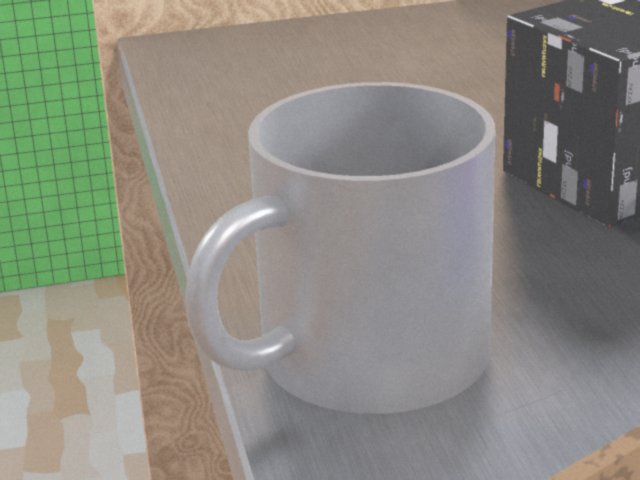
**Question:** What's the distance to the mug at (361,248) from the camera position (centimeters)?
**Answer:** 42.5

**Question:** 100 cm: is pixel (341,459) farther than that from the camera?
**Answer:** no

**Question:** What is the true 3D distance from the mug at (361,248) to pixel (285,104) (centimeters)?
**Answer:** 7.2

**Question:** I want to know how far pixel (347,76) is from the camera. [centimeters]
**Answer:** 72.6

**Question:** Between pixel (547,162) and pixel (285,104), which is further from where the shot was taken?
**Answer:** pixel (547,162)

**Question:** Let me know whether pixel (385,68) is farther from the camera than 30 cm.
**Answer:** yes

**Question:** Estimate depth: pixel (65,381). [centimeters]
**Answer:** 175.6

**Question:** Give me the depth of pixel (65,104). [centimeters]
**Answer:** 185.8

